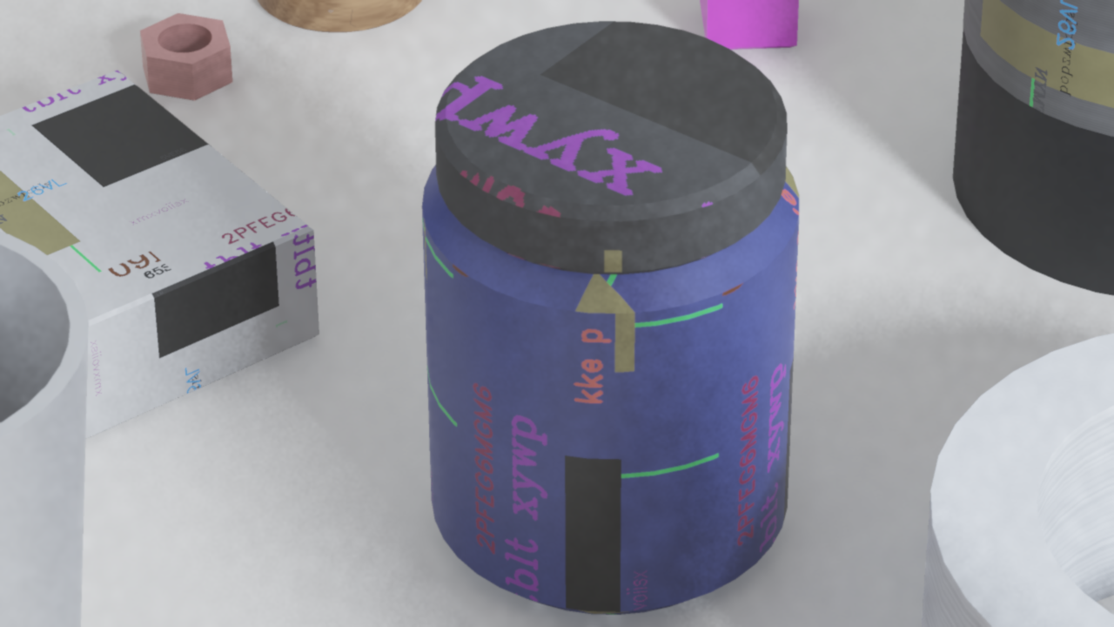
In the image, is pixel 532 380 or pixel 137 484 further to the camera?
pixel 137 484

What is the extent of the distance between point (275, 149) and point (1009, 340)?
0.567 ft

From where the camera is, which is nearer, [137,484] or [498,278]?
[498,278]

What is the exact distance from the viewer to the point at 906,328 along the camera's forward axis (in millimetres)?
788

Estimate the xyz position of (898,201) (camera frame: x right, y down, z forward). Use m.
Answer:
(0.075, -0.024, 0.825)

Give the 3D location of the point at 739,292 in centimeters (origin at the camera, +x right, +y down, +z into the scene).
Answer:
(3.3, -0.4, 67.4)

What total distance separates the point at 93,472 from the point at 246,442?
31 mm

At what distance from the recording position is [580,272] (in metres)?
0.67

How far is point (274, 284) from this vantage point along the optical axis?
2.529 ft

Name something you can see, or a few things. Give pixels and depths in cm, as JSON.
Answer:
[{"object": "jar", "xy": [610, 315], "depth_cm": 66.6}]

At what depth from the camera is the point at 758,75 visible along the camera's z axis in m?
0.69

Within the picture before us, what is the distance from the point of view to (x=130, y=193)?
779 mm

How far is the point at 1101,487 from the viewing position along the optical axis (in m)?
0.70

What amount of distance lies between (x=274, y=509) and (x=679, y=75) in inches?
4.90

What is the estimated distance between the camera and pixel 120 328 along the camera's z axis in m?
0.75

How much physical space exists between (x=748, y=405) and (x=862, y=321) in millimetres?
103

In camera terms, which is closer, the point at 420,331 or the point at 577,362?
the point at 577,362

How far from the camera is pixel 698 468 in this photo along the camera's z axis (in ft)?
2.27
